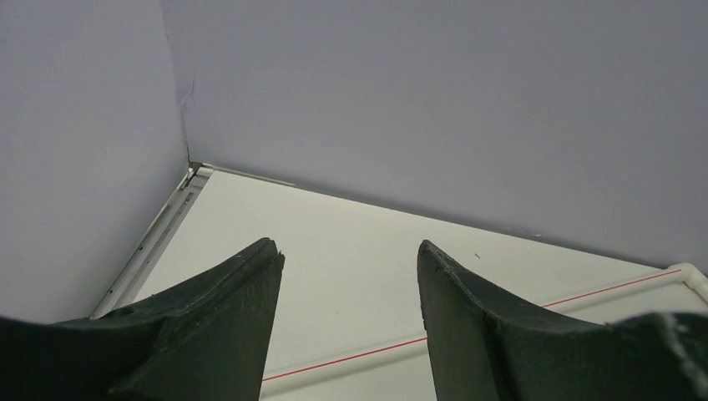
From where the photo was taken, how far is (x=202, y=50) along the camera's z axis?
0.555 m

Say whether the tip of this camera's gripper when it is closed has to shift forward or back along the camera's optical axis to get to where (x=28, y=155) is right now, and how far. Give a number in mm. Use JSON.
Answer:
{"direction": "forward", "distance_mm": 207}

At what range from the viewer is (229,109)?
62.7cm

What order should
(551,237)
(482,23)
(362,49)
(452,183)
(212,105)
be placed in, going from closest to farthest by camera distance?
(482,23)
(362,49)
(212,105)
(452,183)
(551,237)

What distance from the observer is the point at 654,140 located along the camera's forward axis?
1.832 feet

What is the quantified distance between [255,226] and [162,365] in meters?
0.589

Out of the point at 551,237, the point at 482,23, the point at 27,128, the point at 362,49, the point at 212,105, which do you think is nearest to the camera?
the point at 27,128

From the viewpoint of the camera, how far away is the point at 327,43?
522 millimetres

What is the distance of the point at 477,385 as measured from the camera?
0.070m

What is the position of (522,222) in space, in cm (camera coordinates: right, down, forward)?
(32.5, 3.5, 71.9)

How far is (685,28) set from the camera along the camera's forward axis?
447mm

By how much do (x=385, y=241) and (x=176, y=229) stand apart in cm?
35.9

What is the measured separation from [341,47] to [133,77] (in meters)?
0.291

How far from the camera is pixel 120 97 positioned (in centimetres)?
47.3

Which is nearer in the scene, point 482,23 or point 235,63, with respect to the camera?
point 482,23

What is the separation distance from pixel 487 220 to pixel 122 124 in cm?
64.3

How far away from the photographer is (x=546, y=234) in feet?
2.402

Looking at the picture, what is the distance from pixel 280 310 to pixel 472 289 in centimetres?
48.7

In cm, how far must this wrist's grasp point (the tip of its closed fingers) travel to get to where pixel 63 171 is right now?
42.1

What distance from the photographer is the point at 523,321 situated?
6.7cm

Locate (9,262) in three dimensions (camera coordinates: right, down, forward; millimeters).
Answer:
(-354, 58, 363)

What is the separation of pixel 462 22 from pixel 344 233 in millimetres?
380

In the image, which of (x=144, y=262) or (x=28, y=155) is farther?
(x=144, y=262)

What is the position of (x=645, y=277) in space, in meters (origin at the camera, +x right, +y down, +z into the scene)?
(0.554, 0.141, 0.692)

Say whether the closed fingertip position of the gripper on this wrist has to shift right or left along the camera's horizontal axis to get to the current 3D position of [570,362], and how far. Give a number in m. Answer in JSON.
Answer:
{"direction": "right", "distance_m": 0.031}

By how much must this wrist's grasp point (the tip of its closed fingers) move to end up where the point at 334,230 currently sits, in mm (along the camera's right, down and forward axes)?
(-40, 31, 507)

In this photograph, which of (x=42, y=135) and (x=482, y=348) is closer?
(x=482, y=348)
